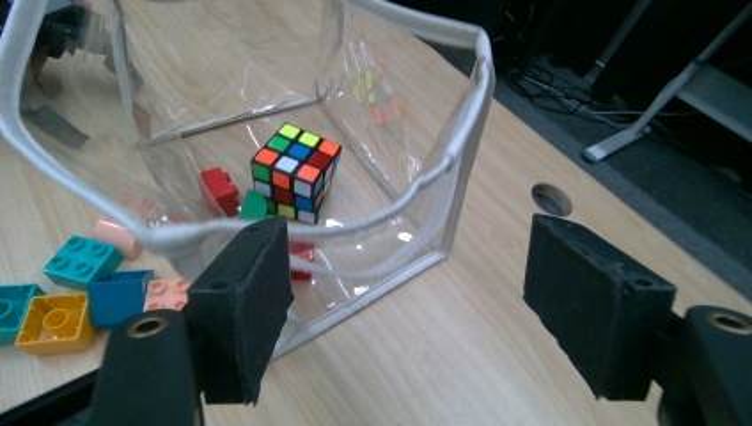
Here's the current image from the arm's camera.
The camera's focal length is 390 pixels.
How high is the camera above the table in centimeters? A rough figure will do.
It's 29 centimetres up.
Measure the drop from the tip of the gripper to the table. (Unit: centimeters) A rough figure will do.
The drop is 20 centimetres.
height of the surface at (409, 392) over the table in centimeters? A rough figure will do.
Its height is 0 centimetres.
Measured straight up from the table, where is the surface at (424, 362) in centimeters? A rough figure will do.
It's 0 centimetres up.
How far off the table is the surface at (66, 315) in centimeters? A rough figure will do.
Its height is 2 centimetres.
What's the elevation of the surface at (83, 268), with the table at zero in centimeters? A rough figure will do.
It's 2 centimetres up.
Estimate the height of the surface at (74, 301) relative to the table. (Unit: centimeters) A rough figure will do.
It's 2 centimetres up.
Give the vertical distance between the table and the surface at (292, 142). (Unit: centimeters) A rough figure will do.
Its height is 6 centimetres.
